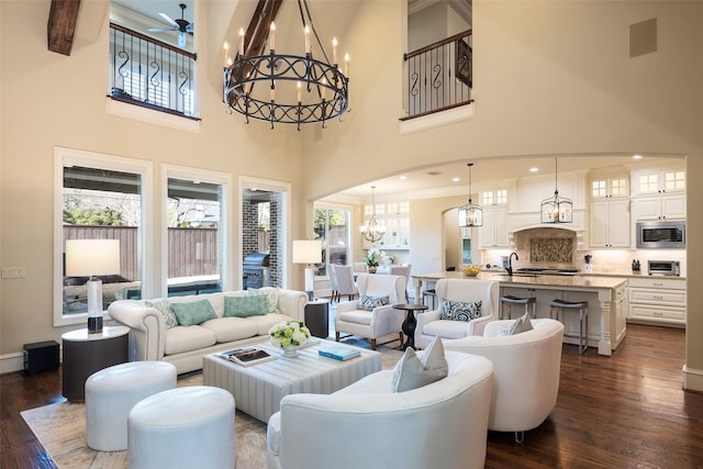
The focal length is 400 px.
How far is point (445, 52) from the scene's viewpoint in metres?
7.09

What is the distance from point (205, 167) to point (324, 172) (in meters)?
2.04

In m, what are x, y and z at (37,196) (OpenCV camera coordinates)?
(-3.60, -0.44, 4.55)

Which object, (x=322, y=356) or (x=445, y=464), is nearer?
(x=445, y=464)

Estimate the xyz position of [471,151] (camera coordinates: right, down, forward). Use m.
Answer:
(1.59, -1.10, 5.23)

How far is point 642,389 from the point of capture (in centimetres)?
391

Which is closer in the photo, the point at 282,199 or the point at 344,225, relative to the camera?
the point at 282,199

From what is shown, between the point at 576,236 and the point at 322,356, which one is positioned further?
the point at 576,236

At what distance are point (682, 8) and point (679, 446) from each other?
4.04m

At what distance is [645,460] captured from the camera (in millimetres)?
2631

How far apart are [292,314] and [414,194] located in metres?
6.42

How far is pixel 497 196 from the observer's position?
355 inches

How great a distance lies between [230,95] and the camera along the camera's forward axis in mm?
3416

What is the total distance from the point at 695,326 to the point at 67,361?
594 centimetres

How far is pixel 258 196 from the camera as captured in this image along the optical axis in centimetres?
702

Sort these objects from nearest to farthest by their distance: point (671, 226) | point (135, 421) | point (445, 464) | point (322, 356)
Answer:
point (445, 464) < point (135, 421) < point (322, 356) < point (671, 226)

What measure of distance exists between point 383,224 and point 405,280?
6.12m

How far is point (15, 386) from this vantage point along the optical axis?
3.96 metres

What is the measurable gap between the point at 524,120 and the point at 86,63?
545cm

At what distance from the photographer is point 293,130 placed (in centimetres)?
734

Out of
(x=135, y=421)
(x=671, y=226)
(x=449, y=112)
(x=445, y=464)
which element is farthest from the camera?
(x=671, y=226)

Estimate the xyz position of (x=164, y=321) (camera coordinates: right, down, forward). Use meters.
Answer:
(-1.93, 0.89, 4.09)

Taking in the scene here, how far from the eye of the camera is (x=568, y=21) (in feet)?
15.0
